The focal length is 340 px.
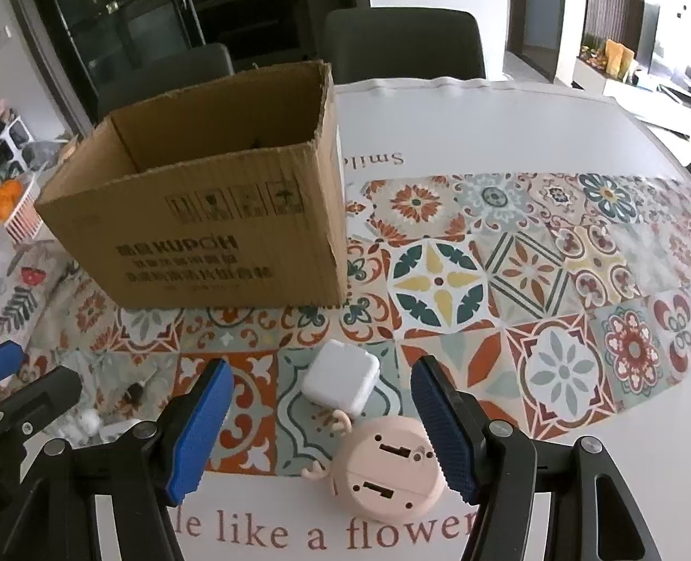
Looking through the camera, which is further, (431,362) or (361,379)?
(361,379)

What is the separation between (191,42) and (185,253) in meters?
1.458

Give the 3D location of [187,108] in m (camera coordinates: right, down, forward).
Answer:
(-0.145, -0.162, 0.258)

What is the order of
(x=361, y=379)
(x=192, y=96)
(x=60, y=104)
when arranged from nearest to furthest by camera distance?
(x=361, y=379)
(x=192, y=96)
(x=60, y=104)

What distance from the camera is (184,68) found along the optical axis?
1.708ft

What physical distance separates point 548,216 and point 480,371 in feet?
0.649

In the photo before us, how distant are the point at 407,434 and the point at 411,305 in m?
0.115

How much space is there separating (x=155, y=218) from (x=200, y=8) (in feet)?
10.867

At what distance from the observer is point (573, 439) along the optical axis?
0.190m

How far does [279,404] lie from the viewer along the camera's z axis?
23.3cm

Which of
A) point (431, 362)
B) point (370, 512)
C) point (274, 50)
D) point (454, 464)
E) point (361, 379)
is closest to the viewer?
point (454, 464)

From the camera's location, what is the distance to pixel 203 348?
26.3 centimetres

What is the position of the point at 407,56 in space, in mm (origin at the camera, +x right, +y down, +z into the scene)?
(148, -498, 621)

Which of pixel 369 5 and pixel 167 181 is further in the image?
pixel 369 5

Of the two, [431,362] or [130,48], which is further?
[130,48]

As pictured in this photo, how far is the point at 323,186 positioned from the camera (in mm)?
175

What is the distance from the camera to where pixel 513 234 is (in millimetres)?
303

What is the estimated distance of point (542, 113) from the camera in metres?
0.442

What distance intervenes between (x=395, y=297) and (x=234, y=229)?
14.4 cm

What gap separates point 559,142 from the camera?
1.292 ft

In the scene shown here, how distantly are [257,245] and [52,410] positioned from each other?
6.02 inches

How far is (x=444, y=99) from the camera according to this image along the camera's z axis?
18.56 inches

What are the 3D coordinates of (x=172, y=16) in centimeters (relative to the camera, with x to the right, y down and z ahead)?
(-71.9, -114.6, 96.3)
